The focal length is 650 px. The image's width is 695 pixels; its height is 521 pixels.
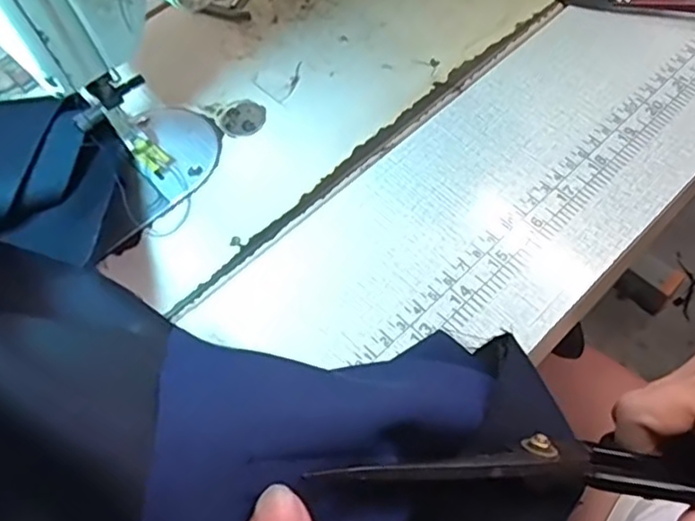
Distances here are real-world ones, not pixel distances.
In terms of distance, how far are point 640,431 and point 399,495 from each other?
11.5 cm

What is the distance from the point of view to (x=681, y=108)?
32.3cm

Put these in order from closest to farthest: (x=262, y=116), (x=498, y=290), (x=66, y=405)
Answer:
(x=66, y=405), (x=498, y=290), (x=262, y=116)

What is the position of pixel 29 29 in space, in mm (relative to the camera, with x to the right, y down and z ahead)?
(-110, -82, 247)

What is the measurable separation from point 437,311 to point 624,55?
0.19 meters

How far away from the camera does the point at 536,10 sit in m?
0.37

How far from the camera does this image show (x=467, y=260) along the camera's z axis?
302mm

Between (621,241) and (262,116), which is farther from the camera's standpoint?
(262,116)

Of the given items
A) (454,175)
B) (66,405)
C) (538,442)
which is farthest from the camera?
(454,175)

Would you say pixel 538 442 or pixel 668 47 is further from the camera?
pixel 668 47

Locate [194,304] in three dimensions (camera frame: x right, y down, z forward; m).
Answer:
(-0.068, 0.020, 0.313)

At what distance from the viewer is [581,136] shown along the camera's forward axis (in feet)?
1.06

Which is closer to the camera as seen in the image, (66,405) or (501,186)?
(66,405)

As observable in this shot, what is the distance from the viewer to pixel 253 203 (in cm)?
33.4

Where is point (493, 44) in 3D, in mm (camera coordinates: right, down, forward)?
(84, -126, 364)

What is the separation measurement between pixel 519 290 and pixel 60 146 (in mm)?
232

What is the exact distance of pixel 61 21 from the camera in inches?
10.03

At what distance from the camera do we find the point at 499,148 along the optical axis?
1.081 ft

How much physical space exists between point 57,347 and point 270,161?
153 millimetres

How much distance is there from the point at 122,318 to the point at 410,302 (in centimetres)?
11.8

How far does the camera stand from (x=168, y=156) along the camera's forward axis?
0.35 m

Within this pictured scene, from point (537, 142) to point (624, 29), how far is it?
99mm

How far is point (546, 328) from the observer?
281mm
